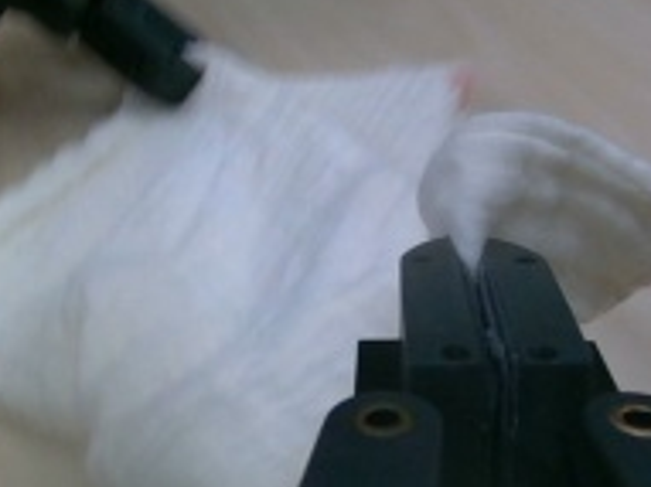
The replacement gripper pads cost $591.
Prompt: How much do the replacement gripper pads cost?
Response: The replacement gripper pads cost $591.

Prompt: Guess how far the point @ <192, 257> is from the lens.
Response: 23.1 cm

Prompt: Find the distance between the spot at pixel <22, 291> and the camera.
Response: 24.2 cm

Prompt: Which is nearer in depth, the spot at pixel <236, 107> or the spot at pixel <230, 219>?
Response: The spot at pixel <230, 219>

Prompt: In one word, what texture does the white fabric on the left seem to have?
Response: Ribbed

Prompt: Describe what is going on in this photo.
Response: A black gripper in the foreground is pinching a piece of white fabric between its jaws. More white, ribbed-looking fabric is spread across a pale surface, and another black device is at the top left. The picture is somewhat blurry.

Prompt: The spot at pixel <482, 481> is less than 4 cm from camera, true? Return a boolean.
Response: False

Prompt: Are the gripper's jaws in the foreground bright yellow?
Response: No, they're black.

